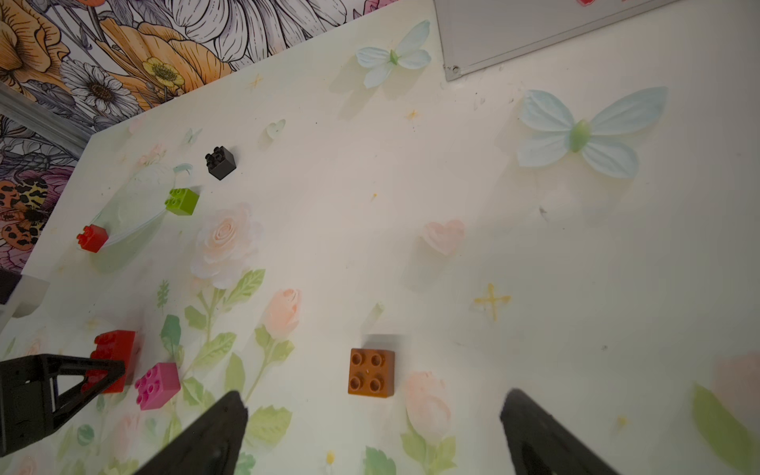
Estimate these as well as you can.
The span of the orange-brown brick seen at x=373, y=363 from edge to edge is 3.5 cm.
